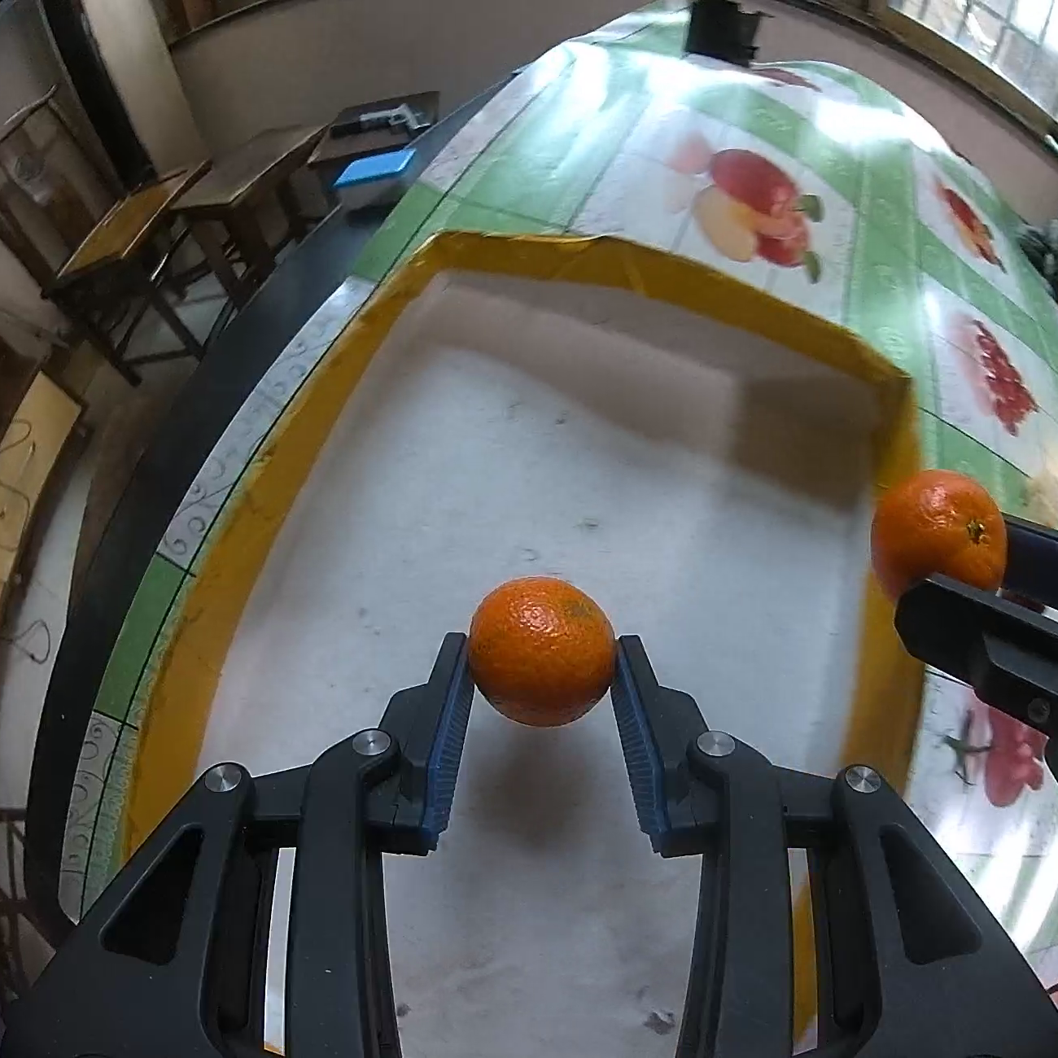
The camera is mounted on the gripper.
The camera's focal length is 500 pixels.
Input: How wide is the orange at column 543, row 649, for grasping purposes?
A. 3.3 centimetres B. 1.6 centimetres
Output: A. 3.3 centimetres
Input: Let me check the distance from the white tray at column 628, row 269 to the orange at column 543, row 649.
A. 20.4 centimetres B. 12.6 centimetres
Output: B. 12.6 centimetres
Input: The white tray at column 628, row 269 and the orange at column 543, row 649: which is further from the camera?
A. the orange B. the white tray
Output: B. the white tray
